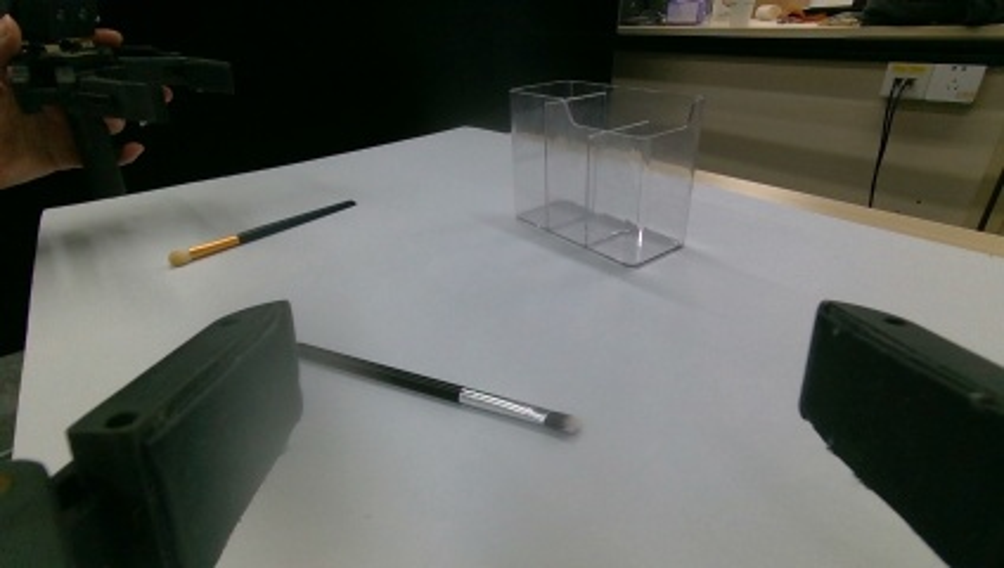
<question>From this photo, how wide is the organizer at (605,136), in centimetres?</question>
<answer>13.0 cm.</answer>
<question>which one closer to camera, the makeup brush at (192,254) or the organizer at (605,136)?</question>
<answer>The organizer.</answer>
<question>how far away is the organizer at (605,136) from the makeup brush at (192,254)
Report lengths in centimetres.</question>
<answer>30.0 cm.</answer>
